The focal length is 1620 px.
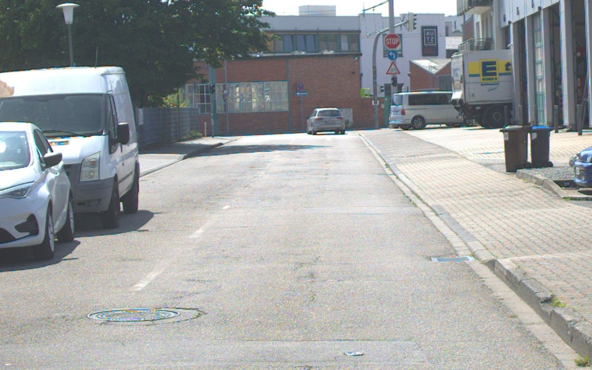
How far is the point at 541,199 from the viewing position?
25.9 m

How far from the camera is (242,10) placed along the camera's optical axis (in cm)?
6548

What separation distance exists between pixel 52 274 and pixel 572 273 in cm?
537

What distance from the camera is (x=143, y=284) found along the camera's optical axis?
14.9m

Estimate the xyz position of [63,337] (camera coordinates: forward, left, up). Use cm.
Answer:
(1129, 161, -105)

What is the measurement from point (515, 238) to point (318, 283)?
4.99 meters

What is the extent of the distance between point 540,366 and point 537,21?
2459 inches

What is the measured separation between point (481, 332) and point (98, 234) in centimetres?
1123

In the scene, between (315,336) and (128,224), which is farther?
(128,224)

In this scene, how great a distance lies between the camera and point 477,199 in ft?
89.8

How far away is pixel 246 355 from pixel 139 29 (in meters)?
54.0

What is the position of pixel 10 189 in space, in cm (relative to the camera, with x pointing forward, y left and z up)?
(1749, 307, -5)

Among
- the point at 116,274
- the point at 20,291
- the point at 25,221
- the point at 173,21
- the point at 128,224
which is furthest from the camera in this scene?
the point at 173,21

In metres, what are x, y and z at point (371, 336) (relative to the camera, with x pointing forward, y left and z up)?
(11.26, -0.52, -1.04)

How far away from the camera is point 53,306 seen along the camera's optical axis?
13325 millimetres

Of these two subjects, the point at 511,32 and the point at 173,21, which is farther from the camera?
the point at 511,32

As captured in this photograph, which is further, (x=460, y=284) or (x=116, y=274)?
(x=116, y=274)

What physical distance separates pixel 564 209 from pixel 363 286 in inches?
391

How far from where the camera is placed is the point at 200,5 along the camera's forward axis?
213ft

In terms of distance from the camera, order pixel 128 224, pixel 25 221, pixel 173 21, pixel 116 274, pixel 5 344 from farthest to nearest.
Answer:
pixel 173 21 → pixel 128 224 → pixel 25 221 → pixel 116 274 → pixel 5 344

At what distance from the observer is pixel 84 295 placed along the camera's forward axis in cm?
1421

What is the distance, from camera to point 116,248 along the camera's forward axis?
19.2m

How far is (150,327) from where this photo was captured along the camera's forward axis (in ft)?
39.4
